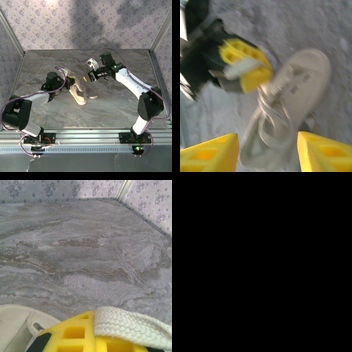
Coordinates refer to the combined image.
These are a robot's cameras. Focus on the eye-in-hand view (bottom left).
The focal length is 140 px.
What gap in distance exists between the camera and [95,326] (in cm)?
6.5

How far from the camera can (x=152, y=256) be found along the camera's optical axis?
17.90 inches

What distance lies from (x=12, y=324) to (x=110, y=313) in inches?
5.44

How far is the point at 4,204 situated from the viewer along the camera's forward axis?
397 millimetres

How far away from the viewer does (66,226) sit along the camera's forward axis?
42.0 centimetres

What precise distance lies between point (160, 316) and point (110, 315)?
0.935ft

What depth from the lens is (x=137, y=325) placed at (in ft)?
0.205

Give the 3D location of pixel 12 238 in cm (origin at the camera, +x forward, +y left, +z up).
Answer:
(31.9, 16.3, 6.0)

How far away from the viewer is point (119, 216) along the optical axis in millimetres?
597

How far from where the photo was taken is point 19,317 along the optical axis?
16.8 centimetres

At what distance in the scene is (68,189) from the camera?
52.7cm

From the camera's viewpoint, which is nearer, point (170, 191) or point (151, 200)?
point (170, 191)

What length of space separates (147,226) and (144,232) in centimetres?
8.7

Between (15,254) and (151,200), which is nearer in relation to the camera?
(15,254)

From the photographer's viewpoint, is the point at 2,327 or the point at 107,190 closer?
the point at 2,327

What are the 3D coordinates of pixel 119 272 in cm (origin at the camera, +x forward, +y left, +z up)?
(35.2, -8.4, -1.6)

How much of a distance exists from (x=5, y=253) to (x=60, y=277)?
0.119 metres
